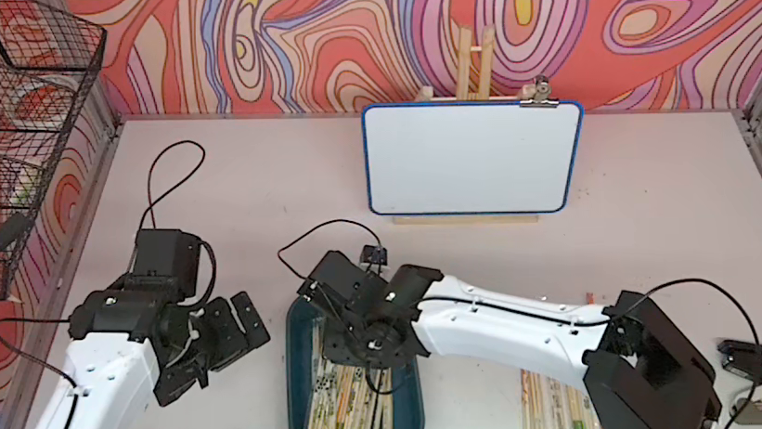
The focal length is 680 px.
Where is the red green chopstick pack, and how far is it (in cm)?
(535, 391), 90.2 cm
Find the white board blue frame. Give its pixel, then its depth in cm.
(449, 158), 96.4 cm
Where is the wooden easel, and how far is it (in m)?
(481, 91), 0.913 m
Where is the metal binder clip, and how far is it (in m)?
(538, 94), 0.885 m
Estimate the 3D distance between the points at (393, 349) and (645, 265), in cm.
54.5
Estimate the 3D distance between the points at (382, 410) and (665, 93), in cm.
77.7
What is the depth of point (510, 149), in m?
0.956
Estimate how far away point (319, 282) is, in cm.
70.7
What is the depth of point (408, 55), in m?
1.177
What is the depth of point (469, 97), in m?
0.920
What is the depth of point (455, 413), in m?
0.895
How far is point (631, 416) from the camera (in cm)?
50.4
